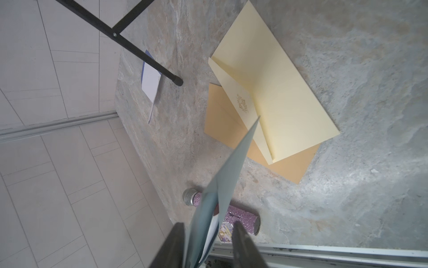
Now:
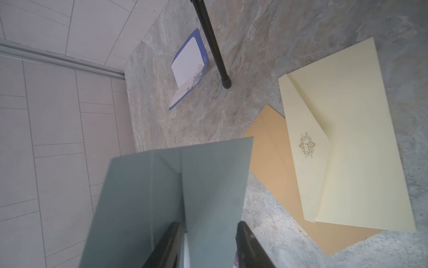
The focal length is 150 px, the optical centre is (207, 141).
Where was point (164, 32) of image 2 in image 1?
[128, 64]
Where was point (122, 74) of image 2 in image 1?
[115, 112]
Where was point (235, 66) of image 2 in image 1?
[179, 65]
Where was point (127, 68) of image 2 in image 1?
[117, 106]
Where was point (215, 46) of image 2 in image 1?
[149, 59]
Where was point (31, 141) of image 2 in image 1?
[65, 193]
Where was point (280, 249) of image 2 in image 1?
[267, 197]
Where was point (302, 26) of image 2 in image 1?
[205, 11]
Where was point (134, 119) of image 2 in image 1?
[136, 145]
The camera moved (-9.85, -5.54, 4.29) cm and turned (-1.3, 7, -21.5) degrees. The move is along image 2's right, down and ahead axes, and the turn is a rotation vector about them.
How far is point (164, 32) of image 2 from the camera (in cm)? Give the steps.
In image 1: (128, 64)
Lens distortion: small, but non-square pixels can throw off triangulation
Depth ~ 46.2 cm
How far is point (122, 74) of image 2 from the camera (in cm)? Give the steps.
In image 1: (115, 112)
Lens distortion: small
Without the rotation = (115, 112) rotated by (1.3, -7, 21.5) degrees = (107, 68)
Parallax in x = 107 - 122 = -15 px
Pixels from centre = 107 - 207 = -100 px
Depth = (focal length * move right - pixels from centre * move ahead) / parallax = (150 * (-9.85) - (-100) * 4.29) / (-15) = (-1477.5 - (-429)) / (-15) = -1048.5 / (-15) = 69.9 cm
